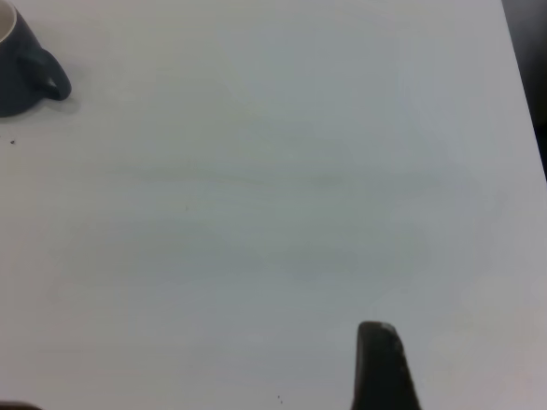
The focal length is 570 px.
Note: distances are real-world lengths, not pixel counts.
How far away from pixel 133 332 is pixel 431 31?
453 mm

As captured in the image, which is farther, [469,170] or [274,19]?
[274,19]

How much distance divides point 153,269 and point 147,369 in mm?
86

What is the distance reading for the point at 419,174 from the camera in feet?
1.796

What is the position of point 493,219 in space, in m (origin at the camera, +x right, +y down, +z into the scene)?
(0.201, 0.013, 0.524)

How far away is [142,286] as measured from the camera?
0.486 metres

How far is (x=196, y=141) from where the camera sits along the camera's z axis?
0.561m

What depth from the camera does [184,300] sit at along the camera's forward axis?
48.0cm

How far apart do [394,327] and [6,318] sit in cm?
32.0

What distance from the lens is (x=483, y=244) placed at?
51.2 cm

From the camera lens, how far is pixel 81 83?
0.594 metres

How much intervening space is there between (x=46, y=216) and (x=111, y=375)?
0.163 m

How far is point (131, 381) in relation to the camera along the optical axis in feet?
1.467

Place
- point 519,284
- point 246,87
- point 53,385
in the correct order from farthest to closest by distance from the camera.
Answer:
point 246,87 > point 519,284 > point 53,385

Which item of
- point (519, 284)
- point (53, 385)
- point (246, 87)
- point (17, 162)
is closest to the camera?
point (53, 385)

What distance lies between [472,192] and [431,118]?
92mm

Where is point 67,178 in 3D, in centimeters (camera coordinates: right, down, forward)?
(-19.4, -2.5, 53.7)

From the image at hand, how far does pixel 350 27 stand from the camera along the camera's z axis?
64.2 cm

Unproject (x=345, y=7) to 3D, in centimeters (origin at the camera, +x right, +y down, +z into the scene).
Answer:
(8.3, -22.7, 65.7)

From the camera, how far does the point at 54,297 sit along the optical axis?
18.88 inches

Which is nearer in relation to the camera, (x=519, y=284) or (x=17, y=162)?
(x=519, y=284)

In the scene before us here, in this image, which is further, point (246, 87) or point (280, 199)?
point (246, 87)

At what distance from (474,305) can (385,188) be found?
132 millimetres
